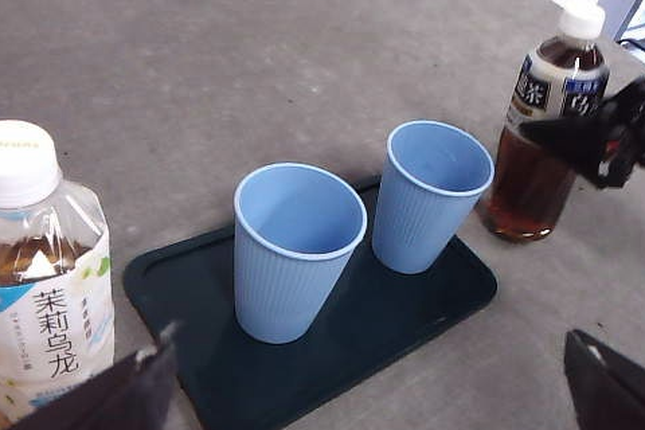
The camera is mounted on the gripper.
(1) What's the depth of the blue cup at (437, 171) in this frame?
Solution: 499 millimeters.
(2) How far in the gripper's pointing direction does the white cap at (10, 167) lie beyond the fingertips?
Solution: 102 millimeters.
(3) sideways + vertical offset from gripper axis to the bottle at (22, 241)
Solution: Left 133 millimeters, down 23 millimeters.
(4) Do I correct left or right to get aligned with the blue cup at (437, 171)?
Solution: Right.
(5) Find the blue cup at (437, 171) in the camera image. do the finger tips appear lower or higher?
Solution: Lower.
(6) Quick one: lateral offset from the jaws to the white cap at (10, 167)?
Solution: Left 128 millimeters.
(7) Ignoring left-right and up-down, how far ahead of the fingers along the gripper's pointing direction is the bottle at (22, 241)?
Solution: 107 millimeters.
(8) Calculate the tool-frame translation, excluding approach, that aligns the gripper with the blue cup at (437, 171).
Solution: Right 53 millimeters, down 78 millimeters.
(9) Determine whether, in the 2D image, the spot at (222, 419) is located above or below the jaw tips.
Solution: Below.
